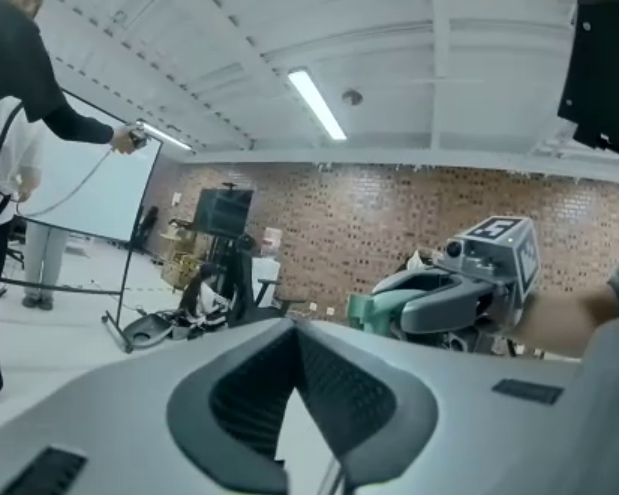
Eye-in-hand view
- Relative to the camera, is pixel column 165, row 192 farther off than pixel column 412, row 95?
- yes
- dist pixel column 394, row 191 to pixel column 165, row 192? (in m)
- 6.99 metres
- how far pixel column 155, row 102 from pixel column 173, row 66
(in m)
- 1.78 metres
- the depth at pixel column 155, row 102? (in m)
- 3.86 metres
